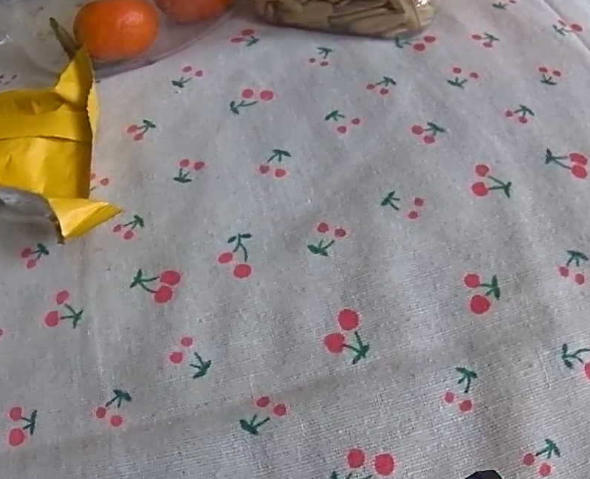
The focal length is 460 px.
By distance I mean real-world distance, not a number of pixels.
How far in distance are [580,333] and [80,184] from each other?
0.19 m

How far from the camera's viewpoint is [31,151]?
0.20 meters

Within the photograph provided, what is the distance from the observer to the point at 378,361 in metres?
0.16

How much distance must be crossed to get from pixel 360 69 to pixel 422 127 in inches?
1.59

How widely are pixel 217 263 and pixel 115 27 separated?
121 millimetres

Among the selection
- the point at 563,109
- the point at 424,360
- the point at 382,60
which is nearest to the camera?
the point at 424,360

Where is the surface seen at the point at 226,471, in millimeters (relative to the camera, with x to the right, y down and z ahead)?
(-19, 66, 144)

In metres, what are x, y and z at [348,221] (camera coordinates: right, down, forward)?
(0.018, -0.006, 0.184)

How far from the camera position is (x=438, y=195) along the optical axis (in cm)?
18.6

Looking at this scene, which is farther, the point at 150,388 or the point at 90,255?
the point at 90,255

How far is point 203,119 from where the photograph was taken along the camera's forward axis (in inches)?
8.50

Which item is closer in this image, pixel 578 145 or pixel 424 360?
pixel 424 360

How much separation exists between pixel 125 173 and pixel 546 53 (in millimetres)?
192

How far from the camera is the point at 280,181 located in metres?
0.20

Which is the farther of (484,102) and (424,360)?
(484,102)

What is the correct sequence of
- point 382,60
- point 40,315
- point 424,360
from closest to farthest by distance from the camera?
point 424,360, point 40,315, point 382,60

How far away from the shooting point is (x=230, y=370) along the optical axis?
16.1cm

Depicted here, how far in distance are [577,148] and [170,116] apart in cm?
16.5

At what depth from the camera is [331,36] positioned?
0.774 ft

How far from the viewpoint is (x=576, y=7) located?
242mm

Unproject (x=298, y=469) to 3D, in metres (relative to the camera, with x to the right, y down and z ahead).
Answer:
(0.002, 0.064, 0.143)

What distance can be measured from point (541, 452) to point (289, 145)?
0.14 m

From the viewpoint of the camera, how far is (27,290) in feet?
0.60
